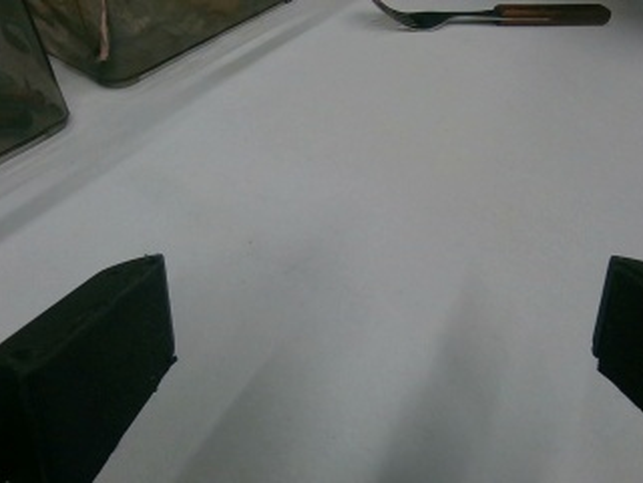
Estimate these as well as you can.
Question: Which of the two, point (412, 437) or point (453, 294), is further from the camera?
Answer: point (453, 294)

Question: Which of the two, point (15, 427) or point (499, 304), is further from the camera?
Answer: point (499, 304)

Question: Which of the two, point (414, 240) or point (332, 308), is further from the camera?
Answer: point (414, 240)

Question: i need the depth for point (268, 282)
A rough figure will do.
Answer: 6 inches

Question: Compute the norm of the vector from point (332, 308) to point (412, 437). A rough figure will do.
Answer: 2 inches

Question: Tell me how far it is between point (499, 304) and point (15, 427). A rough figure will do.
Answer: 6 inches

